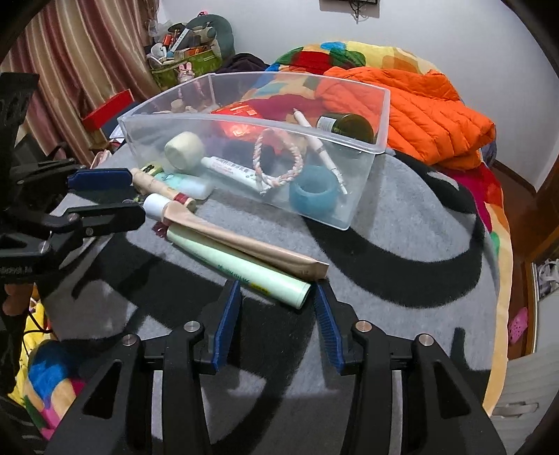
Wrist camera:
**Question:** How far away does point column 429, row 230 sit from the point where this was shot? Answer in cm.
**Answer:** 14.5 cm

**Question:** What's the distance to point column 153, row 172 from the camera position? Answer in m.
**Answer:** 0.192 m

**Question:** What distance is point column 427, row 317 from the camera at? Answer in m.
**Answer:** 0.107 m

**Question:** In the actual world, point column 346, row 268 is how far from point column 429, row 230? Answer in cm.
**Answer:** 8.5 cm

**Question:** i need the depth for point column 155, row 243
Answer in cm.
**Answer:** 15.3 cm

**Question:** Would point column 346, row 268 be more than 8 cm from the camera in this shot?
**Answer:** Yes

